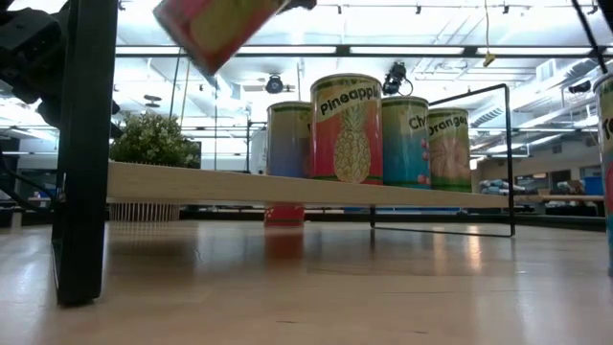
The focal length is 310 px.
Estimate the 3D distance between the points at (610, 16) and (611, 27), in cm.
1.2
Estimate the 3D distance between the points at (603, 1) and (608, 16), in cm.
1.9
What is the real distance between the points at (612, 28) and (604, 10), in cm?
2.3
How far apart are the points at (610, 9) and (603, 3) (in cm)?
1.0
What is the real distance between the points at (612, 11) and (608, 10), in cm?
0.4
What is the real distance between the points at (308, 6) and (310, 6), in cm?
0.4
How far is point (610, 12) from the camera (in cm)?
36.6
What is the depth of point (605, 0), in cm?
36.4
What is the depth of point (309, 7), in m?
0.353
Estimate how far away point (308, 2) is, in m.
0.345
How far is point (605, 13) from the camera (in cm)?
36.9
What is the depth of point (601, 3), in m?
0.369
